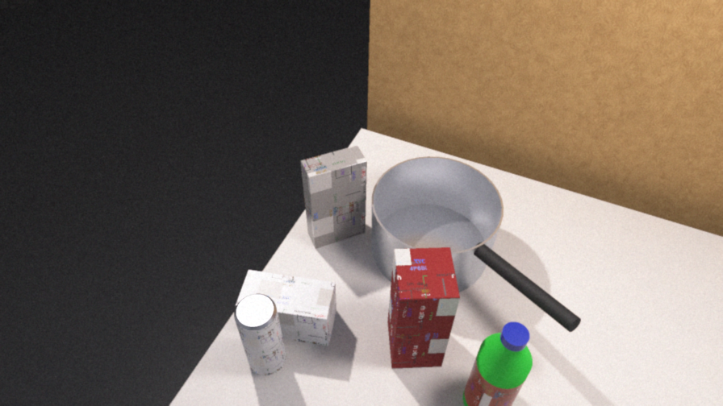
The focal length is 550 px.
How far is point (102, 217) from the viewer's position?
1915 millimetres

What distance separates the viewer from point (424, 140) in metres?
1.148

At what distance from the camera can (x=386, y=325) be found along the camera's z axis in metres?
0.817

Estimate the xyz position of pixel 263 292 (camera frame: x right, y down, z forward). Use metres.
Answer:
(-0.137, 0.126, 0.763)

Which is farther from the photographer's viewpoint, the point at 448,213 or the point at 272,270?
the point at 448,213

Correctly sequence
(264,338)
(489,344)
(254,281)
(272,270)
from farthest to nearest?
(272,270) > (254,281) > (264,338) > (489,344)

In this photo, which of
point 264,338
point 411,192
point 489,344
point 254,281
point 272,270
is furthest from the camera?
point 411,192

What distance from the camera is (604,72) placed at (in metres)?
0.884

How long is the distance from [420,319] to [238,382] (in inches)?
10.94

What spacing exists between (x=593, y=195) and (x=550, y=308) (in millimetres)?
460

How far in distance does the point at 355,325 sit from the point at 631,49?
59.8 centimetres

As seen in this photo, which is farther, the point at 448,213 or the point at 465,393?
the point at 448,213

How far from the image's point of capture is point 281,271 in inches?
34.67

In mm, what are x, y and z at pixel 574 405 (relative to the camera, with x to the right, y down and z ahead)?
(289, 274, 739)

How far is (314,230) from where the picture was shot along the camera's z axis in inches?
34.44

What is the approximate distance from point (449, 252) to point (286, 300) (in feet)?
0.779

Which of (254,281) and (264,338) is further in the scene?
(254,281)

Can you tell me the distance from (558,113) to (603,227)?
0.702 ft

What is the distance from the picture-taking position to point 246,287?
30.24 inches

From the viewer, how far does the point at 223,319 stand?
1.650 metres

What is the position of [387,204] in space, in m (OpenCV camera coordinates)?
(0.045, 0.002, 0.931)

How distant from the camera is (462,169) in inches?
35.21

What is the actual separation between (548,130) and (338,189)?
1.417 feet
